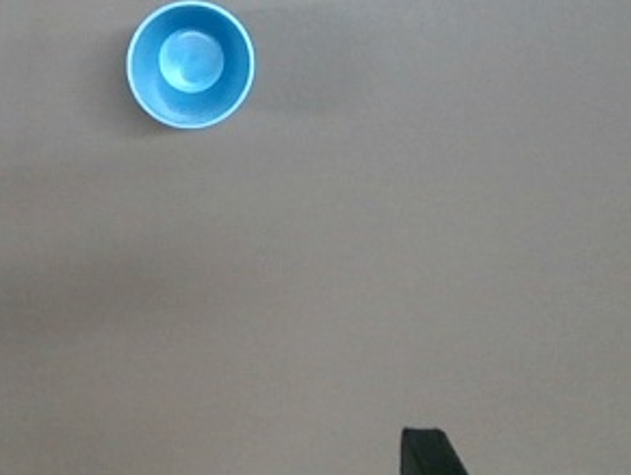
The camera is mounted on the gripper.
* **pixel (259,159) depth value:** 62.2 cm
* **proximity winner pixel (176,113) vs pixel (614,350):** pixel (176,113)
* **pixel (133,191) depth value:** 61.6 cm
* **lens-to-pixel (528,434) distance:** 69.8 cm
* **distance camera to pixel (230,126):** 61.4 cm
* **pixel (272,270) camera range:** 64.3 cm
